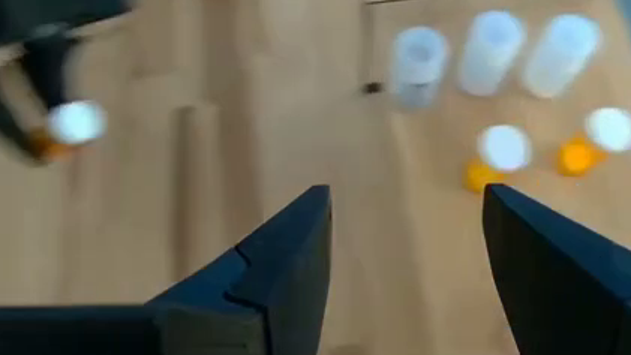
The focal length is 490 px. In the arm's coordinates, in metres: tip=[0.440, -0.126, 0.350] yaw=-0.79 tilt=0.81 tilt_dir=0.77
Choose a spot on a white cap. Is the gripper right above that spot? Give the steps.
White cap: pixel (504, 143)
Where the gripper would land: (374, 316)
Error right in the picture ≈ 0.066 m
Error up in the picture ≈ 0.075 m
Picture right, in the arm's axes = (cos(yaw), sin(yaw)) = (cos(-0.79), sin(-0.79)) = (0.704, -0.710)
Picture up, in the arm's axes = (-sin(yaw), cos(yaw)) = (0.710, 0.704)
Move = error right × picture right + error up × picture up = 0.066 × (0.704, -0.710) + 0.075 × (0.710, 0.704) = (0.100, 0.006) m
New position = tip + move = (0.440, -0.126) + (0.100, 0.006) = (0.540, -0.120) m
Length of the move = √(0.100² + 0.006²) = 0.100 m
Lined up (within 0.02 m)? 0.100 ≥ 0.02, so no
